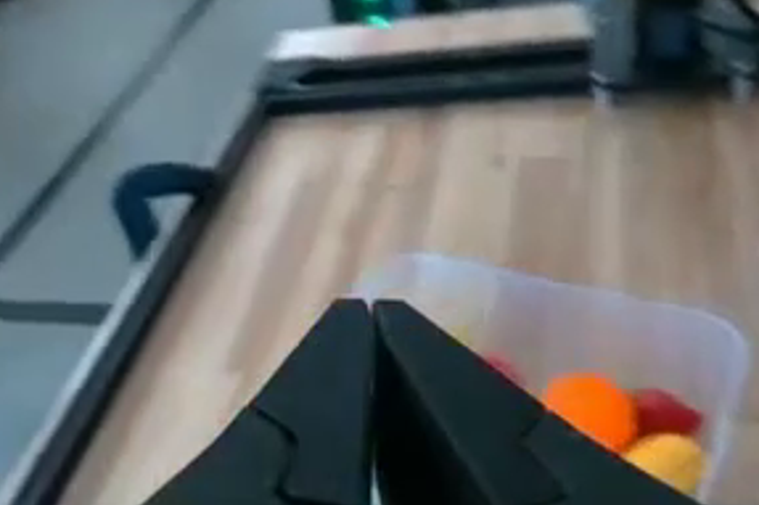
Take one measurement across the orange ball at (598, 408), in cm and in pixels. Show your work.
Physical size ≈ 4.6 cm
Edges: (555, 378), (635, 434)
Apparent size = √((635 - 555)² + (434 - 378)²) = 98 px
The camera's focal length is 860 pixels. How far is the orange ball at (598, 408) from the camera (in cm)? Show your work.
Depth = focal length · physical size / apparent size = 860 · 4.6 / 98 = 40.4 cm
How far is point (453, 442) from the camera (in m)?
0.070
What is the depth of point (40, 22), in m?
3.506
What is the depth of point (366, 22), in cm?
222.5
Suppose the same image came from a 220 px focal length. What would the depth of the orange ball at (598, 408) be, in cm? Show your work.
Depth = focal length · physical size / apparent size = 220 · 4.6 / 98 = 10.3 cm
